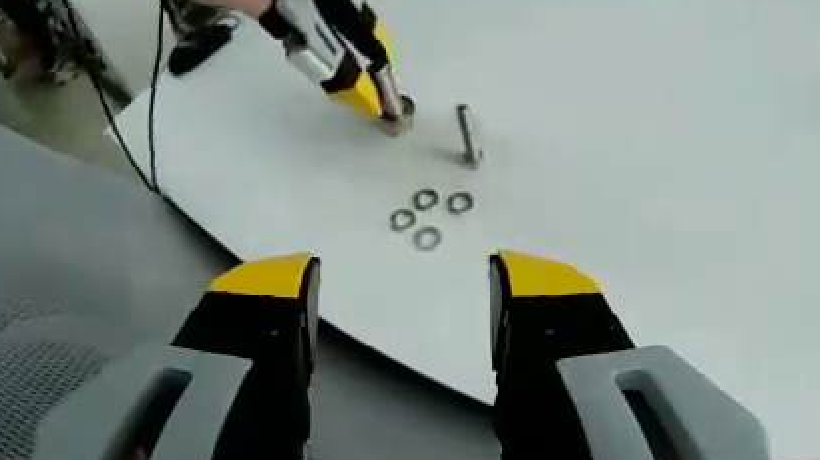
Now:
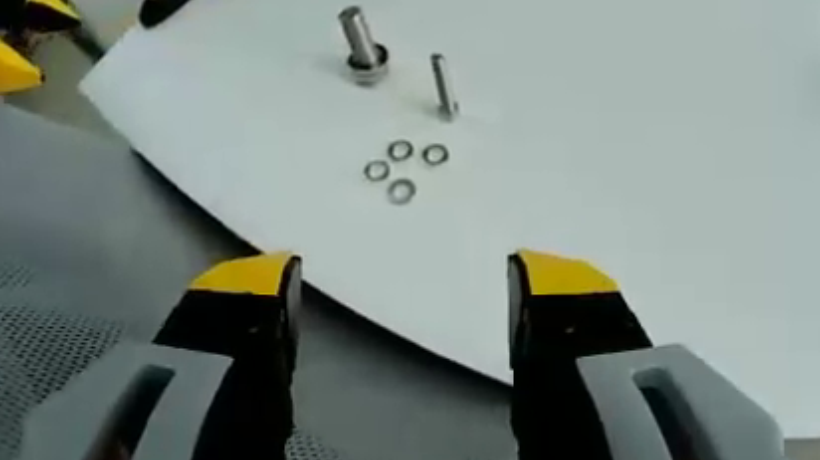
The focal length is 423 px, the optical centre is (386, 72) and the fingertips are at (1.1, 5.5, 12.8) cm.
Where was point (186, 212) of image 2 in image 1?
[217, 258]
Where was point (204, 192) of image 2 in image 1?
[233, 238]
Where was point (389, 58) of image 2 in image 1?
[414, 109]
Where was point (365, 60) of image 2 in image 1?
[391, 111]
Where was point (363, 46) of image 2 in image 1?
[389, 98]
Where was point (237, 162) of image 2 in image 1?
[266, 210]
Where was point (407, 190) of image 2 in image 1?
[433, 237]
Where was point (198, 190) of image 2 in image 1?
[227, 236]
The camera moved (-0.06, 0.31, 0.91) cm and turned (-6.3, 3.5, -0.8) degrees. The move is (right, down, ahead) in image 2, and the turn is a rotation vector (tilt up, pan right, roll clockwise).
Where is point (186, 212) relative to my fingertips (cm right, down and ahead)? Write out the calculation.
Match in image 1: (217, 258)
Lens distortion: too large to triangulate
Estimated depth ≈ 31.7 cm
Right of the camera ≈ -17.1 cm
Down from the camera ≈ 11.9 cm
From the fingertips = (right, down, depth) − fingertips = (-17.1, 11.9, 31.7) − (1.1, 5.5, 12.8) = (-18.2, 6.4, 18.9) cm
Between the fingers? no
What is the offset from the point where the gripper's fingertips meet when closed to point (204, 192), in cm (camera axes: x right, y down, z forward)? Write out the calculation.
Match in image 1: (233, 238)
Lens distortion: too large to triangulate
Estimated depth ≈ 31.8 cm
Right of the camera ≈ -15.2 cm
Down from the camera ≈ 10.0 cm
From the fingertips = (right, down, depth) − fingertips = (-15.2, 10.0, 31.8) − (1.1, 5.5, 12.8) = (-16.3, 4.5, 19.0) cm
Between the fingers? no
